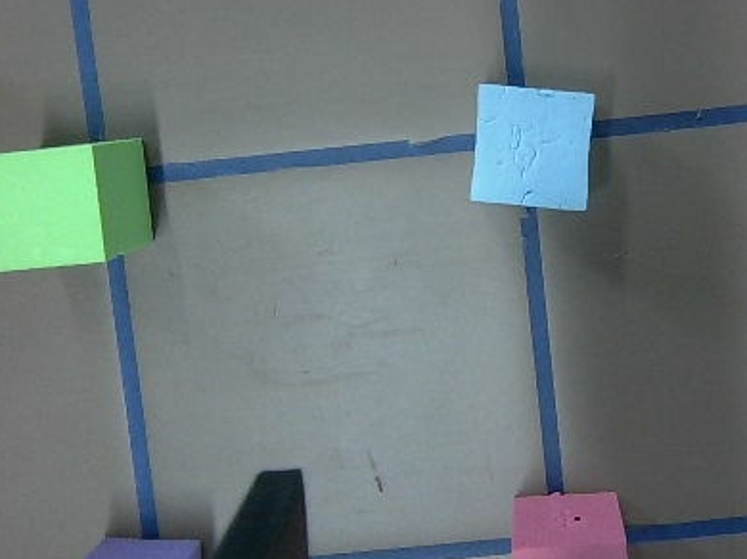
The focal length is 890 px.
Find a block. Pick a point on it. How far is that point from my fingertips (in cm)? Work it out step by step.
Where the fingertips would meet: pixel (570, 484), depth ≈ 16.0 cm
Block: pixel (60, 205), depth ≈ 44.9 cm
Ahead = object depth − fingertip depth = 44.9 − 16.0 = 28.9 cm
Right of the fingertips ≈ -23.5 cm
Down from the fingertips ≈ -3.8 cm
Distance = √(ahead² + right² + down²) = √(28.9² + (-23.5)² + (-3.8)²) = 37.4 cm
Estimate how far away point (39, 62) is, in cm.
49.9
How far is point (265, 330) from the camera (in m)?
0.508
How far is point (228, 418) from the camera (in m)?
0.512
